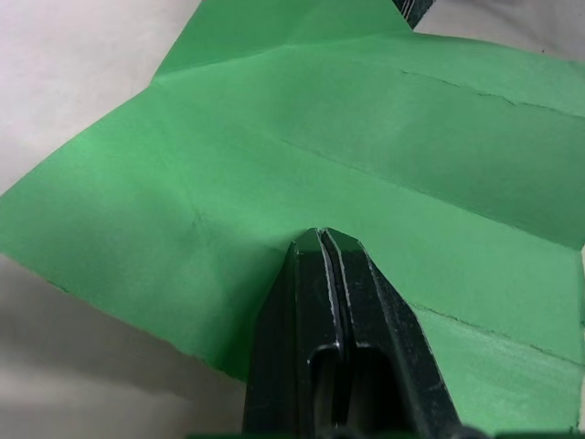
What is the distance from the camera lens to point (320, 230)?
95mm

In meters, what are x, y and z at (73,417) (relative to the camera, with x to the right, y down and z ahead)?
(-0.049, 0.045, 0.080)

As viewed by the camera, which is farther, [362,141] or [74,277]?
[362,141]

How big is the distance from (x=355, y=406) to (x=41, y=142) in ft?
0.336

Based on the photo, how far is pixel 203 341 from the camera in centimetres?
8.1

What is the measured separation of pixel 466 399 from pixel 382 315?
0.121 feet

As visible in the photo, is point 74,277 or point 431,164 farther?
point 431,164

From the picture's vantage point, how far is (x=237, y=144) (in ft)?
0.371

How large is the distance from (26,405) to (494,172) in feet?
0.451

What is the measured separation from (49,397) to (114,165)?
57mm

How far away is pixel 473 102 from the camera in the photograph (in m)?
0.118

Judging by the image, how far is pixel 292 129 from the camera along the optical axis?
11.3 cm

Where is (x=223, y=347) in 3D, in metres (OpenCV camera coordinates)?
(-0.015, 0.028, 0.078)

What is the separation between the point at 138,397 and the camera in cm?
8.1

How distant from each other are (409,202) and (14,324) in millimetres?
107

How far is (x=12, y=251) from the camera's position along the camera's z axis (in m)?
0.080

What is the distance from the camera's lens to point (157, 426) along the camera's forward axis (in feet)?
0.263

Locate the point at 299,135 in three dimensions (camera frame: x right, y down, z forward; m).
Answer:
(0.002, -0.026, 0.113)

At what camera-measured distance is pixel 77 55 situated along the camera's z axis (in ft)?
0.391

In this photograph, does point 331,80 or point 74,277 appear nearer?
point 74,277

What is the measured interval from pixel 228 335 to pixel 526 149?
10.3 centimetres
